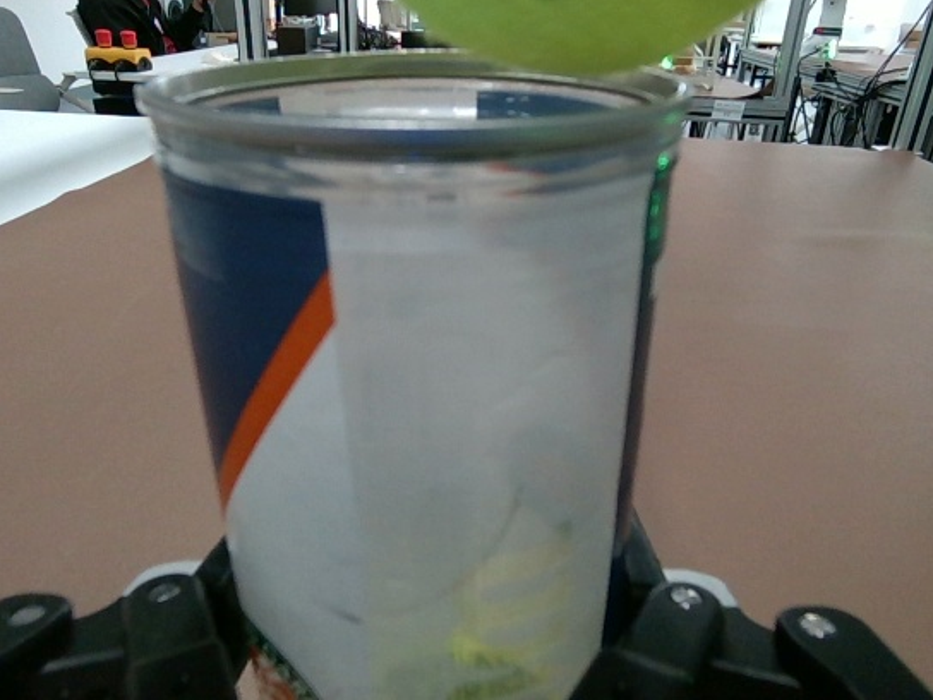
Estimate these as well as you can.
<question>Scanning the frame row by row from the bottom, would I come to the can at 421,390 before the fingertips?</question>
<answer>no</answer>
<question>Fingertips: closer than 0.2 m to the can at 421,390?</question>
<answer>yes</answer>
